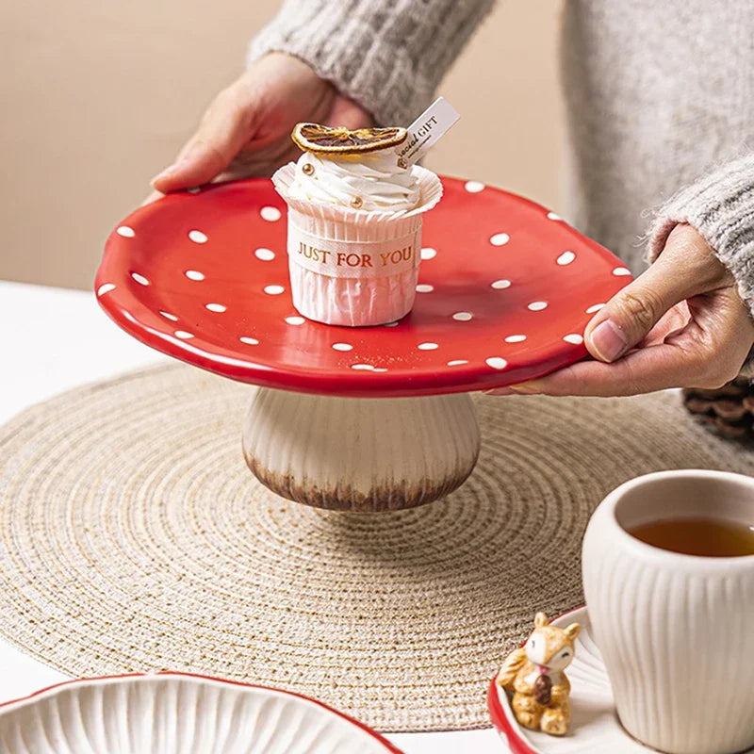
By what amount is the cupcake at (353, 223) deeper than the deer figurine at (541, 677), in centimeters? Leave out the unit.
14.3
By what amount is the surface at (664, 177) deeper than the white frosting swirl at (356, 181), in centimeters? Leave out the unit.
25.4
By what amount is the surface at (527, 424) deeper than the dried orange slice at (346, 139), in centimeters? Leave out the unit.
15.7
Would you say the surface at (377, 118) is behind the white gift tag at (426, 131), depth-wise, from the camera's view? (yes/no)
Yes
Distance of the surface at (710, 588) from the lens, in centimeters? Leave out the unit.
65.5
